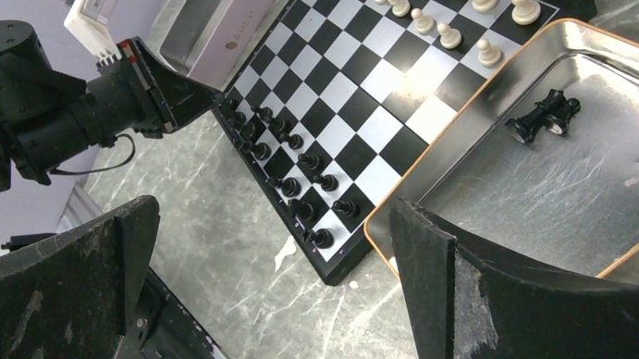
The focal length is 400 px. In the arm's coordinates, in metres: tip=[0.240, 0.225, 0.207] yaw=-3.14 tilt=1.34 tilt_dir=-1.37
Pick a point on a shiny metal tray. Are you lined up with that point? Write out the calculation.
Shiny metal tray: at (565, 197)
Where the gripper would land if lowered vertically: (454, 263)
Gap right in the picture ≈ 0.077 m
Gap up in the picture ≈ 0.035 m
Picture right, in the arm's axes = (cos(yaw), sin(yaw)) = (cos(-3.14), sin(-3.14)) = (-1.000, -0.002)
Picture up, in the arm's axes = (-sin(yaw), cos(yaw)) = (0.002, -1.000)
Move = gap right × picture right + gap up × picture up = 0.077 × (-1.000, -0.002) + 0.035 × (0.002, -1.000) = (-0.077, -0.035) m
New position = tip + move = (0.240, 0.225) + (-0.077, -0.035) = (0.163, 0.190) m
Length of the move = √((-0.077)² + (-0.035)²) = 0.085 m
Lined up (within 0.02 m)? 0.085 ≥ 0.02, so no
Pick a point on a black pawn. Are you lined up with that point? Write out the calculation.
Black pawn: at (325, 180)
Where the gripper would land if lowered vertically: (454, 263)
Gap right in the picture ≈ -0.091 m
Gap up in the picture ≈ 0.076 m
Picture right, in the arm's axes = (cos(yaw), sin(yaw)) = (cos(-3.14), sin(-3.14)) = (-1.000, -0.002)
Picture up, in the arm's axes = (-sin(yaw), cos(yaw)) = (0.002, -1.000)
Move = gap right × picture right + gap up × picture up = -0.091 × (-1.000, -0.002) + 0.076 × (0.002, -1.000) = (0.091, -0.076) m
New position = tip + move = (0.240, 0.225) + (0.091, -0.076) = (0.331, 0.149) m
Length of the move = √(0.091² + (-0.076)²) = 0.119 m
Lined up (within 0.02 m)? 0.119 ≥ 0.02, so no
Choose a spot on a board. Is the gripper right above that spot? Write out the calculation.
Board: at (363, 83)
Where the gripper would land if lowered vertically: (454, 263)
Gap right in the picture ≈ -0.051 m
Gap up in the picture ≈ 0.163 m
Picture right, in the arm's axes = (cos(yaw), sin(yaw)) = (cos(-3.14), sin(-3.14)) = (-1.000, -0.002)
Picture up, in the arm's axes = (-sin(yaw), cos(yaw)) = (0.002, -1.000)
Move = gap right × picture right + gap up × picture up = -0.051 × (-1.000, -0.002) + 0.163 × (0.002, -1.000) = (0.051, -0.163) m
New position = tip + move = (0.240, 0.225) + (0.051, -0.163) = (0.291, 0.062) m
Length of the move = √(0.051² + (-0.163)²) = 0.171 m
Lined up (within 0.02 m)? 0.171 ≥ 0.02, so no
